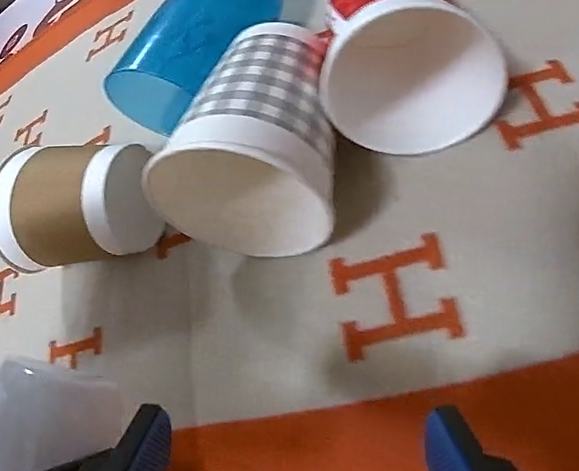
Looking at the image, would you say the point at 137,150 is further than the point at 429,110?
Yes

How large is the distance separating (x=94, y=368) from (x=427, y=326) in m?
0.16

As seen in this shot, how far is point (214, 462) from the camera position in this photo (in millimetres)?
175

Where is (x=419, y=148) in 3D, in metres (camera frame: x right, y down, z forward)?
(0.054, -0.037, 0.194)

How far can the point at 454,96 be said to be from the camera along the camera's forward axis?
18.4 centimetres

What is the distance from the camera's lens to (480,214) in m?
0.17

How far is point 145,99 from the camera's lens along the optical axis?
9.14 inches

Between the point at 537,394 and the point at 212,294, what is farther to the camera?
the point at 212,294

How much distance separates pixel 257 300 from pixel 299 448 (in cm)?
6.4

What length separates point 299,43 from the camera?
187 millimetres

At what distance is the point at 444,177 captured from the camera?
18.6 centimetres

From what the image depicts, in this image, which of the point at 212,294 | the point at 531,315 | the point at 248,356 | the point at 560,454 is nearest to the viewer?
the point at 560,454

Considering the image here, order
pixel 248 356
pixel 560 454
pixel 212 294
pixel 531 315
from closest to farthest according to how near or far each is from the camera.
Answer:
1. pixel 560 454
2. pixel 531 315
3. pixel 248 356
4. pixel 212 294

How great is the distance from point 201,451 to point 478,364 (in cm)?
11.5

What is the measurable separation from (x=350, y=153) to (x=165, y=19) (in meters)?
0.12

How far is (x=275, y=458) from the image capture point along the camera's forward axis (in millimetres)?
166

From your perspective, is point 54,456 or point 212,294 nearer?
point 54,456

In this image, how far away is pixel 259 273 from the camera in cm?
20.3

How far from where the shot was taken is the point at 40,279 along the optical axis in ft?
0.89

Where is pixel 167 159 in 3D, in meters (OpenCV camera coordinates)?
(-0.042, -0.027, 0.160)

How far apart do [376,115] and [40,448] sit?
19.2 cm

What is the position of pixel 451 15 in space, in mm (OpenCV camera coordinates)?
(54, -77, 144)

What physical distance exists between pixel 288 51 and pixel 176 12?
0.278ft
